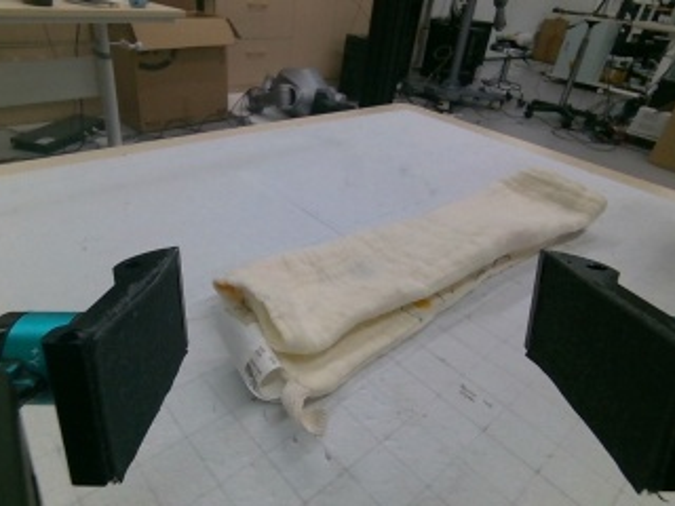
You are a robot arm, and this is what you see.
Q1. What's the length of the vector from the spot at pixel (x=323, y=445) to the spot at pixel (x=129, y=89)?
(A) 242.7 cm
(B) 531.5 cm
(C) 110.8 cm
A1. (A) 242.7 cm

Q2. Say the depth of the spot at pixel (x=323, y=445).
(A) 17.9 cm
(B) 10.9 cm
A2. (A) 17.9 cm

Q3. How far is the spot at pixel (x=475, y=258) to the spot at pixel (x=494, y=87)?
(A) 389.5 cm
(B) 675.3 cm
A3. (A) 389.5 cm

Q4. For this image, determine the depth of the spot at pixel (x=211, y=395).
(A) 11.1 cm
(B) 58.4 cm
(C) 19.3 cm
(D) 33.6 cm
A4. (C) 19.3 cm

